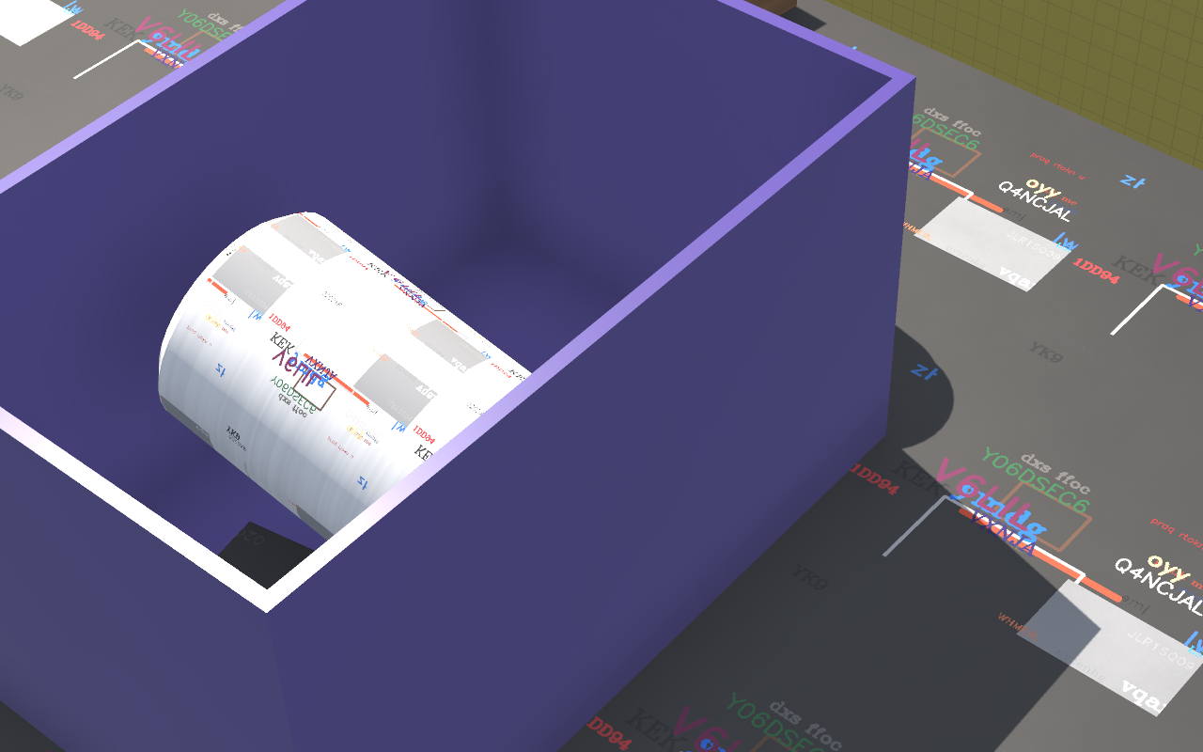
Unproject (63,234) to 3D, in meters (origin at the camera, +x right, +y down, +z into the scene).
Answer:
(-0.180, -0.047, 0.756)

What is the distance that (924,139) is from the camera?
39.63 inches

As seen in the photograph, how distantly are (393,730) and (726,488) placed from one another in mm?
164

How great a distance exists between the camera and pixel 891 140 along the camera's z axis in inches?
30.06

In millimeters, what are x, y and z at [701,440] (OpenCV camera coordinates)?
(33, 21, 751)

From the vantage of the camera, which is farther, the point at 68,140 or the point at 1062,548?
the point at 1062,548

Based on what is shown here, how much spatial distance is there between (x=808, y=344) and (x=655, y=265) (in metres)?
0.133

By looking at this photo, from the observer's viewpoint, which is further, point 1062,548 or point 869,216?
point 1062,548

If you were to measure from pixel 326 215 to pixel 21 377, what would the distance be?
14.5 centimetres

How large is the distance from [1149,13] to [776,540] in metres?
0.494

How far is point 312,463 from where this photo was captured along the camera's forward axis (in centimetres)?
73.6

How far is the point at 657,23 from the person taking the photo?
0.820 meters

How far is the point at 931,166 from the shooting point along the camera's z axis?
99.3cm

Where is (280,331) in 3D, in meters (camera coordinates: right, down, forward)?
(-0.105, -0.015, 0.740)

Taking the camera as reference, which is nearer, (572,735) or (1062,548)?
(572,735)

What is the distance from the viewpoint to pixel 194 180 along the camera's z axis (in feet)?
2.607

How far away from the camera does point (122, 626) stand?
0.671m

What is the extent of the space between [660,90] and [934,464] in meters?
0.176

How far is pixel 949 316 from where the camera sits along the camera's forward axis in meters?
0.922

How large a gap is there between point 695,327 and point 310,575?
0.167 meters

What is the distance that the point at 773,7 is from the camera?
3.510ft
